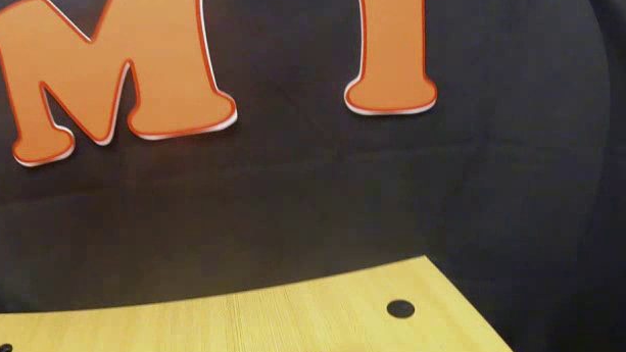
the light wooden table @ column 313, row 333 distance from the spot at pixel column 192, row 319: 23 centimetres
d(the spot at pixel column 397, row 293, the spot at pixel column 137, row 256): 50 centimetres
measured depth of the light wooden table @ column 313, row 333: 50 centimetres
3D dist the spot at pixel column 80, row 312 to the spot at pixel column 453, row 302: 78 centimetres
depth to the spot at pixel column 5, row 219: 39 centimetres
